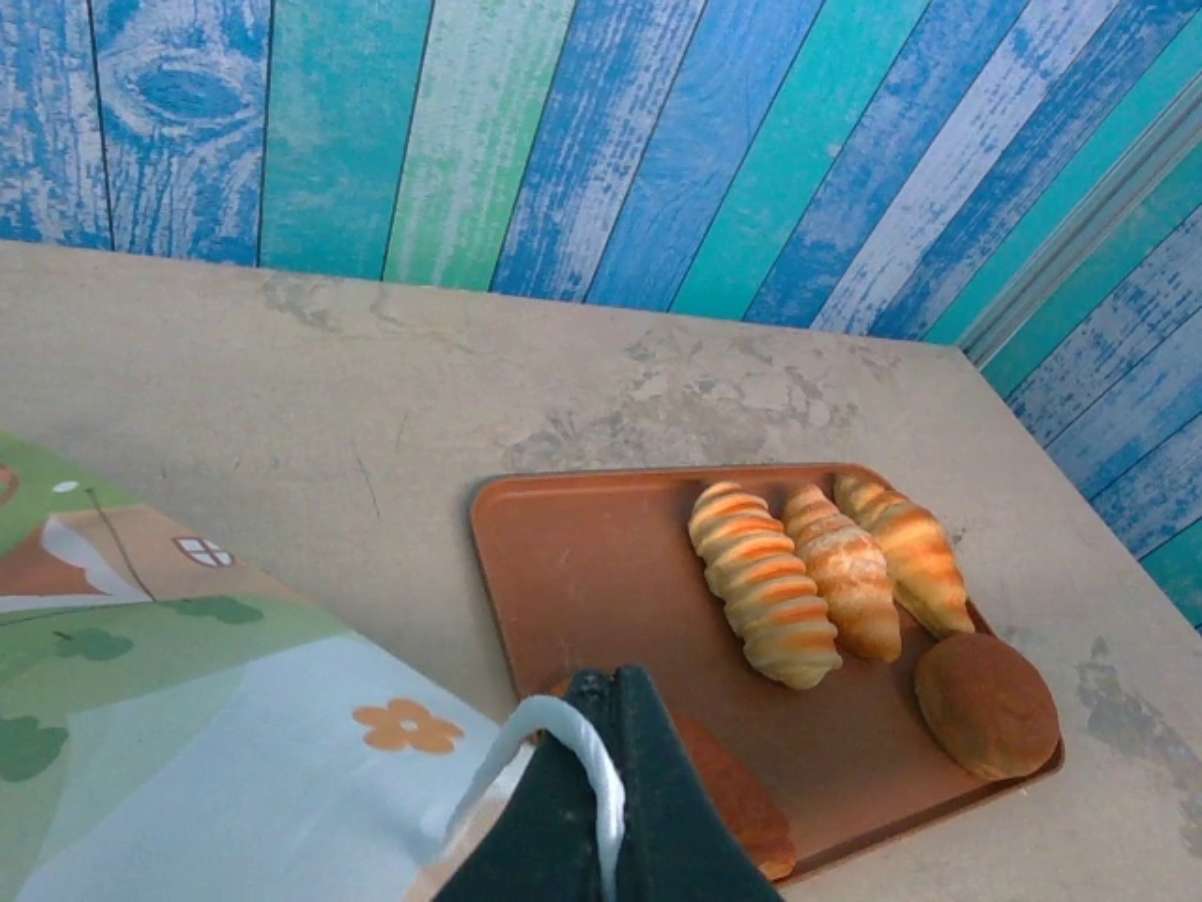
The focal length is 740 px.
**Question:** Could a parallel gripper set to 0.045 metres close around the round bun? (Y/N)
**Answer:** N

